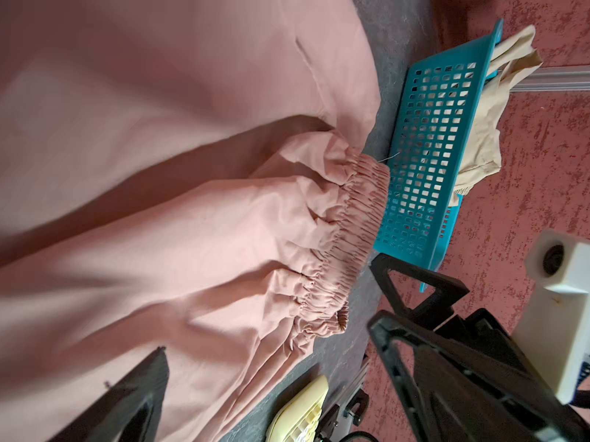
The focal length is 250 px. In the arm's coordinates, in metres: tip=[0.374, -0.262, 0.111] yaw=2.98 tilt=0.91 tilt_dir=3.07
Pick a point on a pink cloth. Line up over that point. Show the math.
Pink cloth: pixel (91, 154)
Going straight down, the gripper lands at: (193, 293)
Error right in the picture ~ -0.028 m
Error up in the picture ~ 0.070 m
Picture right, in the arm's axes = (cos(yaw), sin(yaw)) = (cos(2.98), sin(2.98)) = (-0.987, 0.161)
Picture up, in the arm's axes = (-sin(yaw), cos(yaw)) = (-0.161, -0.987)
Move = error right * picture right + error up * picture up = -0.028 * (-0.987, 0.161) + 0.070 * (-0.161, -0.987) = (0.016, -0.074) m
Target = tip + move = (0.374, -0.262) + (0.016, -0.074) = (0.390, -0.336) m
Length of the move = sqrt(0.016**2 + (-0.074)**2) = 0.076 m
Lined up before moving (within 0.02 m)? 0.076 >= 0.02, so no
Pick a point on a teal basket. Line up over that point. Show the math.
Teal basket: pixel (445, 80)
Going straight down, the gripper lands at: (193, 293)
Error right in the picture ~ 0.380 m
Error up in the picture ~ 0.120 m
Picture right, in the arm's axes = (cos(yaw), sin(yaw)) = (cos(2.98), sin(2.98)) = (-0.987, 0.161)
Picture up, in the arm's axes = (-sin(yaw), cos(yaw)) = (-0.161, -0.987)
Move = error right * picture right + error up * picture up = 0.380 * (-0.987, 0.161) + 0.120 * (-0.161, -0.987) = (-0.394, -0.057) m
Target = tip + move = (0.374, -0.262) + (-0.394, -0.057) = (-0.020, -0.319) m
Length of the move = sqrt((-0.394)**2 + (-0.057)**2) = 0.398 m
Lined up before moving (within 0.02 m)? 0.398 >= 0.02, so no
